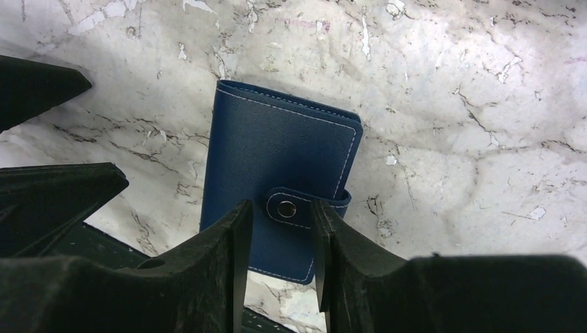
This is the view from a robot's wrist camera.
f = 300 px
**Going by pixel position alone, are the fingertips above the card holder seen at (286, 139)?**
No.

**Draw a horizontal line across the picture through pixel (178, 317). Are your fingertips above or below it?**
In the picture, the fingertips are above pixel (178, 317).

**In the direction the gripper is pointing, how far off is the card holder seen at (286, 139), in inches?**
It's 0.9in.

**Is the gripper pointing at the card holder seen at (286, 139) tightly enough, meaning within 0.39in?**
no

